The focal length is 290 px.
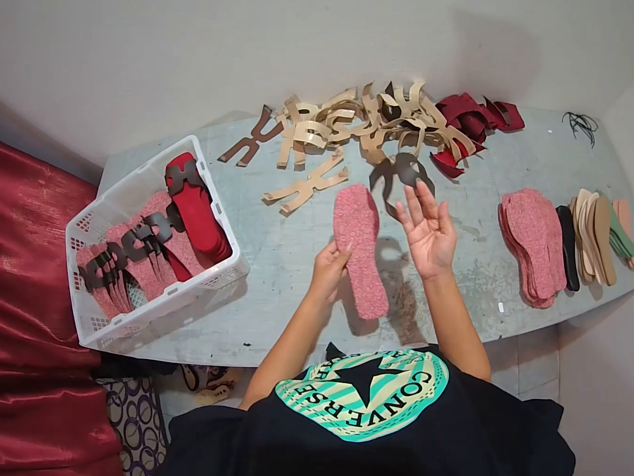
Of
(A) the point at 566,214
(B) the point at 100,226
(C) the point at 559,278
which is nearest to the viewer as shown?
(C) the point at 559,278

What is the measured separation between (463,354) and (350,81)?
0.686 m

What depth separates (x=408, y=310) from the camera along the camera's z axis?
1.933 ft

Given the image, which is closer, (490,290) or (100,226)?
(490,290)

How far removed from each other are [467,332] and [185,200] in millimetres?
577

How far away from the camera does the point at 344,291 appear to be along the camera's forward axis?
2.023 feet

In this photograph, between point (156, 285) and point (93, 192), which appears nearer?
point (156, 285)

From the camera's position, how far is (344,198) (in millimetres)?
513

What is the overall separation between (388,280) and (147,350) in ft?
2.033

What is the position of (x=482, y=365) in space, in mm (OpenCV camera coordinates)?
(241, 189, 341)

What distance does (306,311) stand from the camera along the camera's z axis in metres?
0.450

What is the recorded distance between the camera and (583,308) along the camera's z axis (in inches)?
21.20

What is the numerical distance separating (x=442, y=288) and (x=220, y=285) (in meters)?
0.480

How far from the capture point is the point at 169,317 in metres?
0.629

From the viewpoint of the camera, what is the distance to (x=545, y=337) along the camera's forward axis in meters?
1.109

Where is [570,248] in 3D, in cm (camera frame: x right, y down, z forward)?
(66.6, 3.4, 54.0)

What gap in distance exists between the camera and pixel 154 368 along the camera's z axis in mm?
1250

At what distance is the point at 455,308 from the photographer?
366 mm

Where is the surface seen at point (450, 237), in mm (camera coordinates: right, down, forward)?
(181, 0, 365)

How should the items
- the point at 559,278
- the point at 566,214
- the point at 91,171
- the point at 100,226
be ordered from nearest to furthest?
the point at 559,278 < the point at 566,214 < the point at 100,226 < the point at 91,171

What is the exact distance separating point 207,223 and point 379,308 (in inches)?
14.70

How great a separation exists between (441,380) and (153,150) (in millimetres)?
958

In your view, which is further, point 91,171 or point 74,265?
point 91,171
